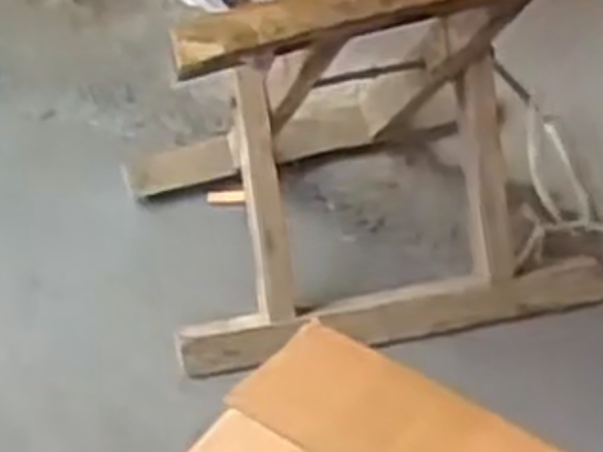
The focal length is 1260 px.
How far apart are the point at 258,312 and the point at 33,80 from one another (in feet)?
1.005

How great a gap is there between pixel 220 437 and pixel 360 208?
0.429m

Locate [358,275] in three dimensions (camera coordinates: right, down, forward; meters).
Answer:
(0.038, 0.033, 0.869)

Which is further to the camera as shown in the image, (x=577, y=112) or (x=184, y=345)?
(x=577, y=112)

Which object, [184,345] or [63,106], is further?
[63,106]

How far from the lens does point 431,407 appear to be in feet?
1.643

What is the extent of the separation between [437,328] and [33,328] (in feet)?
0.861

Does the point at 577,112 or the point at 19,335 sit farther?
the point at 577,112

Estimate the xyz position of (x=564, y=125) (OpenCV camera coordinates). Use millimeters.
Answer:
(192, -74, 957)

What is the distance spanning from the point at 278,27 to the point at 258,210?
202 mm

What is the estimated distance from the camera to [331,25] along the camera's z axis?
0.619 metres

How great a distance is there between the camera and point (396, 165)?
92.8 cm

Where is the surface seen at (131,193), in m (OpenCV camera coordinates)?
(-0.122, -0.023, 0.900)

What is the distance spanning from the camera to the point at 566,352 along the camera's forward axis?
0.823 meters

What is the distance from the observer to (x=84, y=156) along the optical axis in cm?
93.4

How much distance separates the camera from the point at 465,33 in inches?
28.91

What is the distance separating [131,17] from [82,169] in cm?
17.5

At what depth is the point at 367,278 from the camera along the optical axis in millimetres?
870

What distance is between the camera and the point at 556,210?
35.39 inches

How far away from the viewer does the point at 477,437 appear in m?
0.492

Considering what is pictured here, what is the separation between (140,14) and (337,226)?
0.278 m

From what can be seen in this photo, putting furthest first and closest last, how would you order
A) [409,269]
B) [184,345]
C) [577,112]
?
1. [577,112]
2. [409,269]
3. [184,345]

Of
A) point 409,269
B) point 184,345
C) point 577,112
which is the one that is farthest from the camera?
point 577,112
